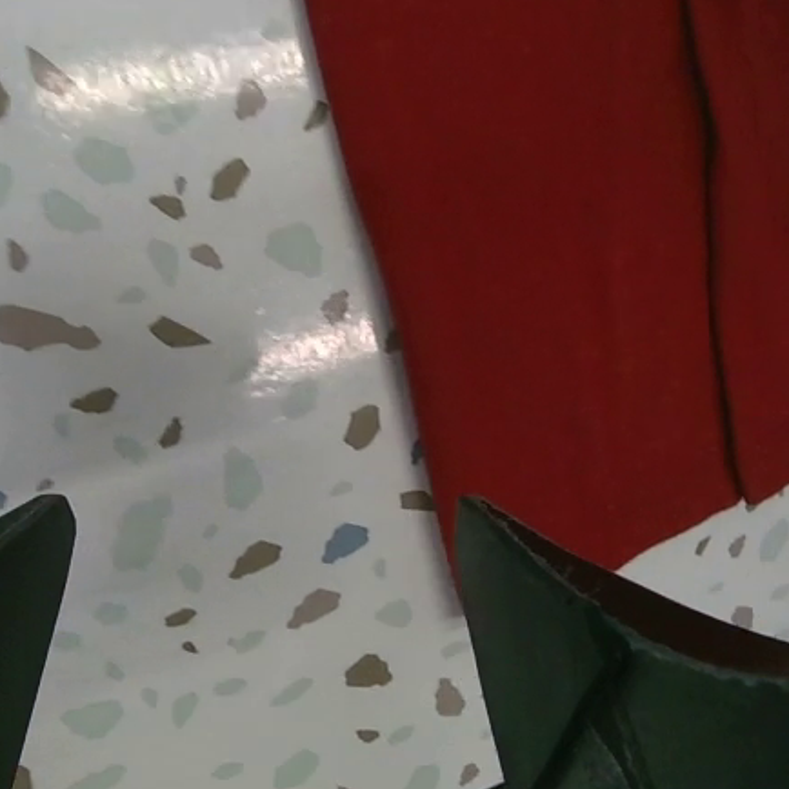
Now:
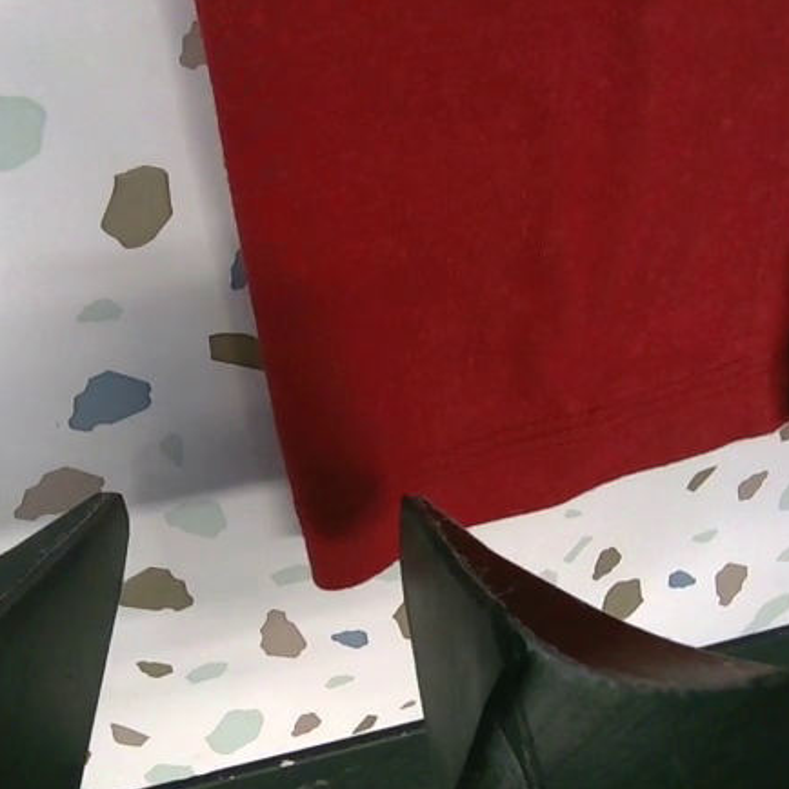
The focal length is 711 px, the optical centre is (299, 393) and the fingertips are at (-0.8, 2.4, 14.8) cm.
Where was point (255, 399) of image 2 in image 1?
[428, 529]
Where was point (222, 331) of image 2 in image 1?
[407, 490]
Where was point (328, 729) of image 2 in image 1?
[484, 777]
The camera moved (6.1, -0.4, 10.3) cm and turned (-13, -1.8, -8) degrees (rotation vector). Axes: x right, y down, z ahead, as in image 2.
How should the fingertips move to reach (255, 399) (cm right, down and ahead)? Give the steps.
In image 1: (428, 529)
Lens distortion: small
Without the rotation = (428, 529) rotated by (13, 1.8, 8) degrees = (440, 385)
Shift in x = 440 - 255 = 185 px
Pixels from centre = 440 - 299 = 141 px
Depth = (focal length · move right - pixels from centre · move ahead) / shift = (711 · 6.1 - 141 · 10.3) / 185 = (4337.1 - 1452.3) / 185 = 2884.8 / 185 = 15.6 cm
Right of the camera = (x - centre x) · depth / focal length = (255 - 299) · 15.6 / 711 = -1.0 cm
Down from the camera = (y - centre y) · depth / focal length = (399 - 393) · 15.6 / 711 = 0.1 cm
From the fingertips = (right, down, depth) - fingertips = (-1.0, 0.1, 15.6) - (-0.8, 2.4, 14.8) = (-0.2, -2.3, 0.8) cm
Between the fingers? no
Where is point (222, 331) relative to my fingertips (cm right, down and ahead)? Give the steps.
In image 1: (407, 490)
Lens distortion: small
Without the rotation = (407, 490) rotated by (13, 1.8, 8) degrees = (426, 344)
Shift in x = 426 - 222 = 204 px
Pixels from centre = 426 - 299 = 127 px
Depth = (focal length · move right - pixels from centre · move ahead) / shift = (711 · 6.1 - 127 · 10.3) / 204 = (4337.1 - 1308.1) / 204 = 3029 / 204 = 14.8 cm
Right of the camera = (x - centre x) · depth / focal length = (222 - 299) · 14.8 / 711 = -1.6 cm
Down from the camera = (y - centre y) · depth / focal length = (331 - 393) · 14.8 / 711 = -1.3 cm
From the fingertips = (right, down, depth) - fingertips = (-1.6, -1.3, 14.8) - (-0.8, 2.4, 14.8) = (-0.8, -3.7, 0.0) cm
Between the fingers? no
